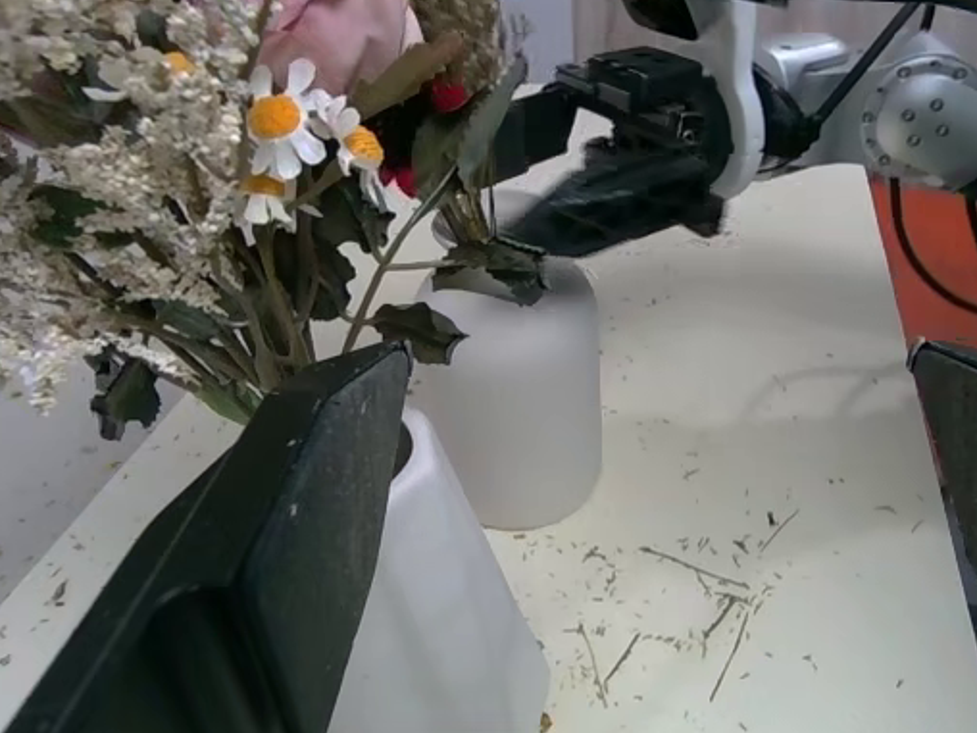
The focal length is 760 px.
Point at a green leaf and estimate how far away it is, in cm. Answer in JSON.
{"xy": [418, 324], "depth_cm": 16.4}
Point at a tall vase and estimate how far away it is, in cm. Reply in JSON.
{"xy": [512, 406], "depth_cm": 29.0}
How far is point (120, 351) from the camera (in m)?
0.16
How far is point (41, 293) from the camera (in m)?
0.14
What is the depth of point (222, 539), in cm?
6.1
